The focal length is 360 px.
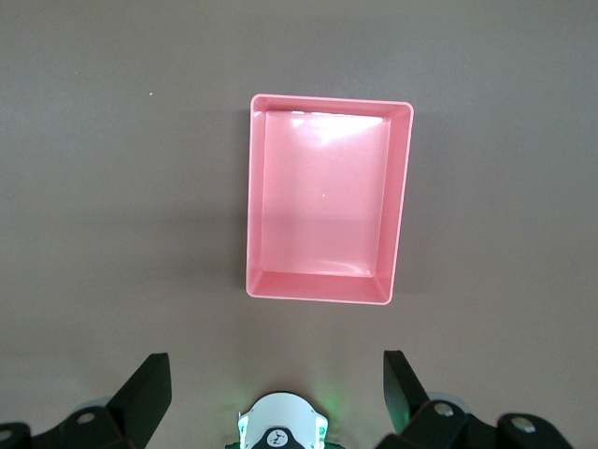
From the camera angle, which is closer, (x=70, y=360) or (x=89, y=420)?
(x=89, y=420)

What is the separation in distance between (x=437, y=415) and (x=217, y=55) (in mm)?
641

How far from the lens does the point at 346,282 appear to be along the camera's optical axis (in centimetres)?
66.9

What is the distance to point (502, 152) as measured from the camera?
631 millimetres

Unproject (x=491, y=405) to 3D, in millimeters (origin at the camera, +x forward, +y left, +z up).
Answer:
(748, -398, -375)

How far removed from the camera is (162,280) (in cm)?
70.9

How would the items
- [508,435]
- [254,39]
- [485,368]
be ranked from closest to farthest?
[508,435]
[254,39]
[485,368]

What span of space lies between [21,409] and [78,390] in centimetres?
14.2

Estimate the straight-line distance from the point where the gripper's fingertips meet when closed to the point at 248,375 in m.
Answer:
0.648

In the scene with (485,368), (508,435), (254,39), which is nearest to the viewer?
(508,435)

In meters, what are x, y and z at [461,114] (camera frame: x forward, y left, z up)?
(0.619, -0.275, 0.192)

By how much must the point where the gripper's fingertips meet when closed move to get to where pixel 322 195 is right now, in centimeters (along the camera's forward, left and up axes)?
(49.7, -5.0, 11.4)

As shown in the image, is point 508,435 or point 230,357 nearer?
point 508,435

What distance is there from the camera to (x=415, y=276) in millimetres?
689

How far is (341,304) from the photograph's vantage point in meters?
0.708

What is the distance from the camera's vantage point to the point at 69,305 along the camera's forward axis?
0.729 metres

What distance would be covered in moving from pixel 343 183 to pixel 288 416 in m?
0.464

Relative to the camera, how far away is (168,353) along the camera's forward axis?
0.746m

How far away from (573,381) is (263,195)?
28.70 inches

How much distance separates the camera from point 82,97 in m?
0.634

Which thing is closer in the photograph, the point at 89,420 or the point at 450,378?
the point at 89,420

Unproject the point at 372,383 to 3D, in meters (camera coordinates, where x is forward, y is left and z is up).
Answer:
(0.746, -0.147, -0.327)

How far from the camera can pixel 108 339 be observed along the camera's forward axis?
0.744 m

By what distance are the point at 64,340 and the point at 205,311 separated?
1.019 feet

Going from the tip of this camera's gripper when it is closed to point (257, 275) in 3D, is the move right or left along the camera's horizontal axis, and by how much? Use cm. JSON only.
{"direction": "left", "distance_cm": 6.8}

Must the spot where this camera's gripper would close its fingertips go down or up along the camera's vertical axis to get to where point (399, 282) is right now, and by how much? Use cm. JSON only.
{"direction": "down", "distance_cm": 4.8}

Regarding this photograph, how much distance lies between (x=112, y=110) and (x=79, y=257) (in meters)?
0.292
